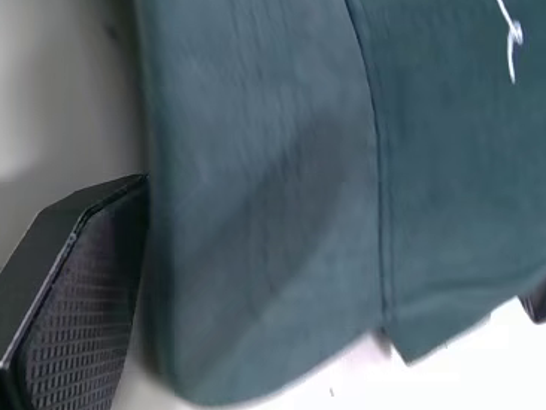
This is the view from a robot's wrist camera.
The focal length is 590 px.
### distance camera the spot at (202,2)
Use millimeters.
Depth: 94 millimeters.

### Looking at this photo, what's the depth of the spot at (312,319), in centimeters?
The camera is 13.2 centimeters from the spot at (312,319).

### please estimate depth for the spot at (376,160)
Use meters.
Looks like 0.142 meters.

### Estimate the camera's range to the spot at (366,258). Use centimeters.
Depth: 14.8 centimeters.

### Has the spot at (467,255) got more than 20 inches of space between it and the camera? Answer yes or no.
No

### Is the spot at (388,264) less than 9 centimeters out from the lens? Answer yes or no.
No

